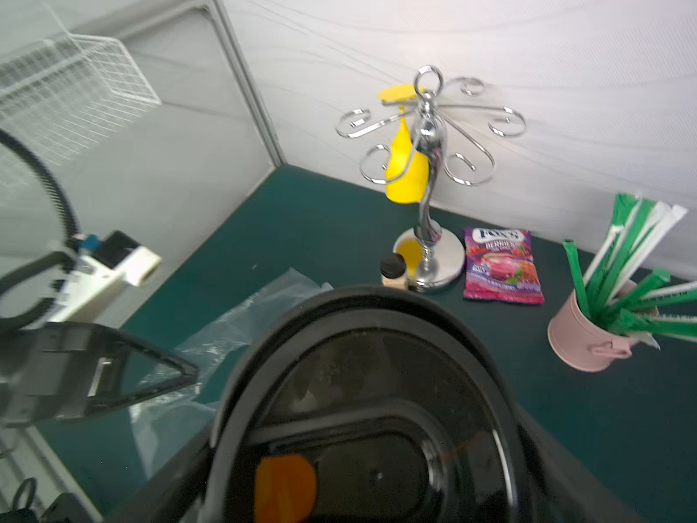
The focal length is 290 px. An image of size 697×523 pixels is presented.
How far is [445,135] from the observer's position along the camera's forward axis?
39.8cm

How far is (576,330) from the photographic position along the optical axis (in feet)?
1.291

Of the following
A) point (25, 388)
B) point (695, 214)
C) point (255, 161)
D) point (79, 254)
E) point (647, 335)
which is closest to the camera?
point (25, 388)

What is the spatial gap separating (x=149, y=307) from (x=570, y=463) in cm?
75.9

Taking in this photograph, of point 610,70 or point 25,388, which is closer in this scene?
point 25,388

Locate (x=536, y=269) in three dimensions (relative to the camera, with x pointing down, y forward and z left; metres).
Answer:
(0.015, 0.549, -0.365)

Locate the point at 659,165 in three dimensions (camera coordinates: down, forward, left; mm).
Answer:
(-131, 404, -459)

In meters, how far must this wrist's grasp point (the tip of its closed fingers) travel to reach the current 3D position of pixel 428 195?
0.415

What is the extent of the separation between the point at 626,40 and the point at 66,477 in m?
0.973

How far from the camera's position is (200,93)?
0.674m

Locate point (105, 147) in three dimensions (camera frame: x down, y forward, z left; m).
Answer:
(-0.198, 0.568, 0.452)

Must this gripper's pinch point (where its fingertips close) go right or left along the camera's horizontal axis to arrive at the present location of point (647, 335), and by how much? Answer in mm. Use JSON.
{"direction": "right", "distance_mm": 359}

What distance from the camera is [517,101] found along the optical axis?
44.4cm

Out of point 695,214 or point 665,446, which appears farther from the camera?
point 695,214

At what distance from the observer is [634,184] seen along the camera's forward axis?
0.438 m

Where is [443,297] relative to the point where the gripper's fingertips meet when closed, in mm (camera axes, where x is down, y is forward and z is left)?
(14, 455, -176)

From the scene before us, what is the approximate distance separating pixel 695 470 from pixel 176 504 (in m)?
0.593

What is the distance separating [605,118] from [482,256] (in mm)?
264

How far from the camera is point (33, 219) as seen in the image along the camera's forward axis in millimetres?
521

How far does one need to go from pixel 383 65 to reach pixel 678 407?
2.201 feet

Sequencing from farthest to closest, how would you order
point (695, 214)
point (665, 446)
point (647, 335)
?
point (695, 214)
point (665, 446)
point (647, 335)

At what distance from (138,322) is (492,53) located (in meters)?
0.796

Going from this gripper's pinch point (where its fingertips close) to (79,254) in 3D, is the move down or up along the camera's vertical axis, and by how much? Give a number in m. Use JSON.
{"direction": "up", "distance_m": 0.055}

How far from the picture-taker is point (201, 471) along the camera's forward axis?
3.05 inches

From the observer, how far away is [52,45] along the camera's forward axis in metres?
0.455

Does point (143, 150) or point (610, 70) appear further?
point (143, 150)

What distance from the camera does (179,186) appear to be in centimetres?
69.9
